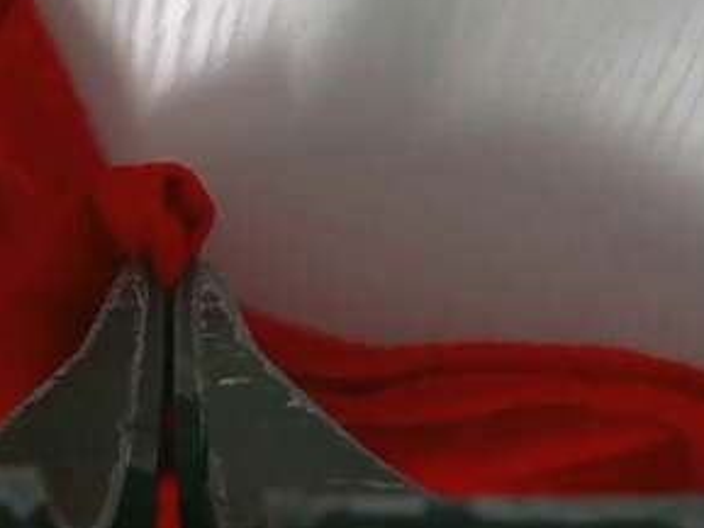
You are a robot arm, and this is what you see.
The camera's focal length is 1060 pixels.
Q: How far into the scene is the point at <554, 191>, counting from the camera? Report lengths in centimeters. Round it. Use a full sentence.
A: The point at <554, 191> has a depth from the camera of 16 cm.
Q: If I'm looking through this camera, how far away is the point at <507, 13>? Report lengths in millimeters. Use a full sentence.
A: The z-distance from the camera to the point at <507, 13> is 147 mm.
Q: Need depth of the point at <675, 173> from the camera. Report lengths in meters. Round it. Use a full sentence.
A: In camera coordinates, the point at <675, 173> has a depth of 0.16 m.
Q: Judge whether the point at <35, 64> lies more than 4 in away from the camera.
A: yes
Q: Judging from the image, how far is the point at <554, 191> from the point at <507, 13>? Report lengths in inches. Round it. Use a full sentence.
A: The actual distance between the point at <554, 191> and the point at <507, 13> is close to 1 in.
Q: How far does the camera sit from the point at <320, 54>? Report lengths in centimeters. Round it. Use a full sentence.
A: Relative to the camera, the point at <320, 54> sits at a depth of 15 cm.
